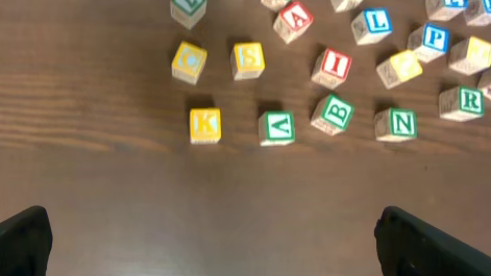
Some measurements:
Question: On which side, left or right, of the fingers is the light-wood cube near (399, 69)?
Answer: right

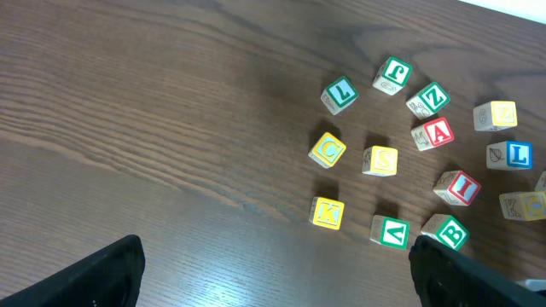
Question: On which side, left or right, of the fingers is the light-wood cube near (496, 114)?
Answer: right

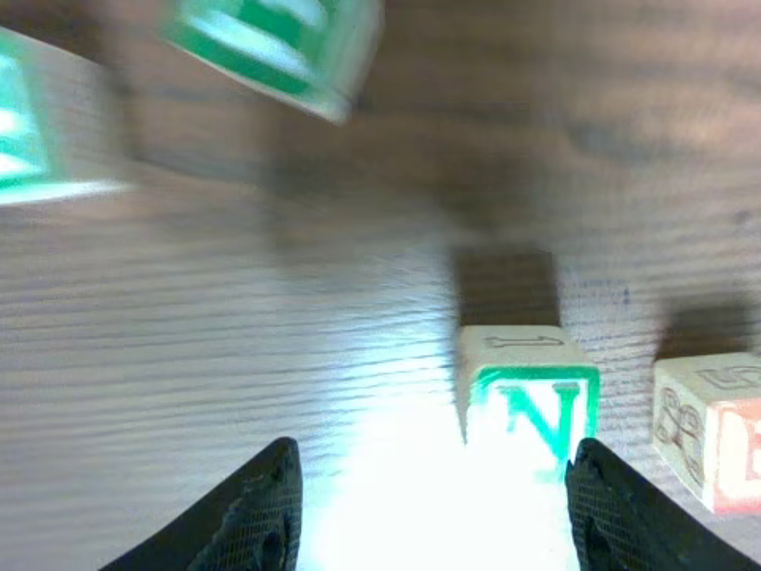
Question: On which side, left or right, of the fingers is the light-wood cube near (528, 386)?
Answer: right

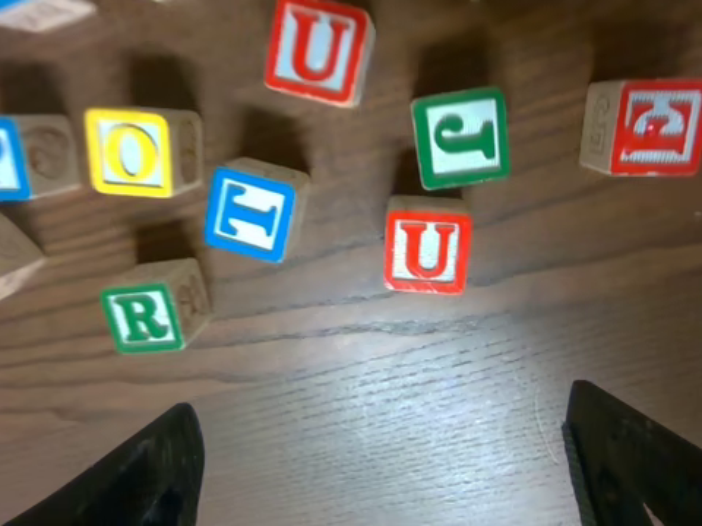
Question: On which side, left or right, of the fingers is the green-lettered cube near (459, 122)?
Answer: right

